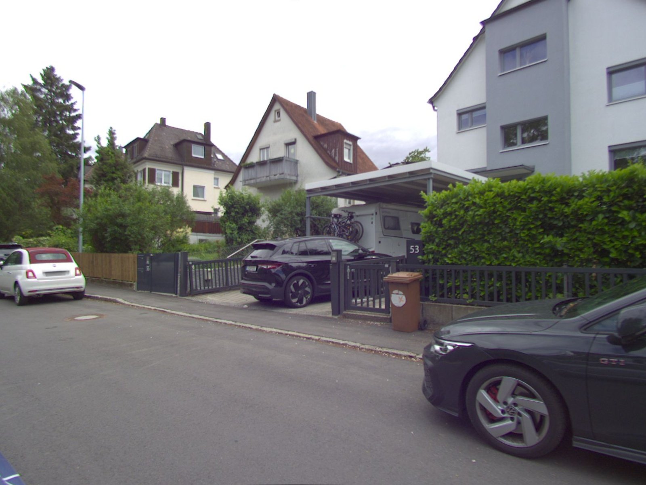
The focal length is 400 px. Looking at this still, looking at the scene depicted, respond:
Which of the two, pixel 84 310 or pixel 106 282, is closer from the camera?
pixel 84 310

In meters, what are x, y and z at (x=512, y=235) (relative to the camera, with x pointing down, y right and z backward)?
(-0.10, 2.88, -6.34)

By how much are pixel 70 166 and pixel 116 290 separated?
40383 millimetres

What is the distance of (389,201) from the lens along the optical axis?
1615cm

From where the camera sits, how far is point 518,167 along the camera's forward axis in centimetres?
1528

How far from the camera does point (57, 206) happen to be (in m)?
29.5

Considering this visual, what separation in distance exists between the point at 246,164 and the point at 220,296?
15.9 m

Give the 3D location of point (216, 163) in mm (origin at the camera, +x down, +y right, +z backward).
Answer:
(-7187, -10077, -37409)

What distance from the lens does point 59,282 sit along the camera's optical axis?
34.3 feet

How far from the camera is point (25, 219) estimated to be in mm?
30281

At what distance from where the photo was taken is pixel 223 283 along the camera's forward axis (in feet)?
40.1

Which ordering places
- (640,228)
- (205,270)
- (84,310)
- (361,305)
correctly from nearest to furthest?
(640,228) → (361,305) → (84,310) → (205,270)

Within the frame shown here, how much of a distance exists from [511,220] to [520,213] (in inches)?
6.5

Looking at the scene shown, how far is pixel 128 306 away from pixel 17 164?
36.0 meters

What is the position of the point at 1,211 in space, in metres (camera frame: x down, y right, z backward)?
(-1.95, -20.60, -24.56)

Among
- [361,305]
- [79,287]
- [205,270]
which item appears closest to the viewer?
[361,305]

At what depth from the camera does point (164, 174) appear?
33199 mm

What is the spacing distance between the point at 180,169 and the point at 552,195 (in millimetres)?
32457

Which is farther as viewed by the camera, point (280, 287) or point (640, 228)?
point (280, 287)

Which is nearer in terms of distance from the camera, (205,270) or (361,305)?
(361,305)

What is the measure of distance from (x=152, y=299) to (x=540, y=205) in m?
9.50

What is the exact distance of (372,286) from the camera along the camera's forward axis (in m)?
8.91

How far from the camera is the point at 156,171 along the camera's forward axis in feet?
107
